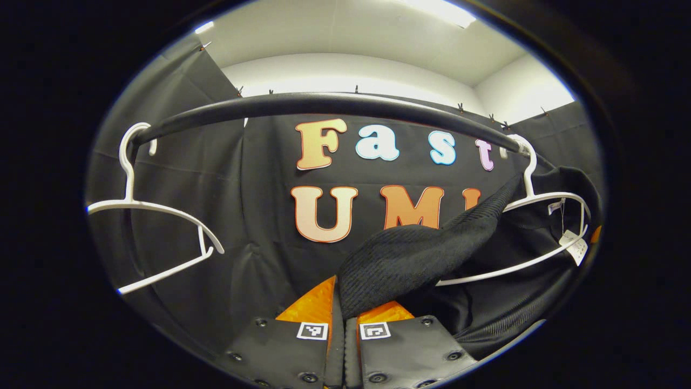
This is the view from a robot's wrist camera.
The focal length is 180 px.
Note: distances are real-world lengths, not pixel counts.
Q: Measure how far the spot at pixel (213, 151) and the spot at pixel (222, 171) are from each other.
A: roughly 11.2 centimeters
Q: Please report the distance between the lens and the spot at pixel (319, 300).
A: roughly 9.4 centimeters
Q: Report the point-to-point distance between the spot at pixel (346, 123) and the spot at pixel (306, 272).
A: roughly 88.2 centimeters
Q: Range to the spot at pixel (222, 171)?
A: roughly 60.8 centimeters
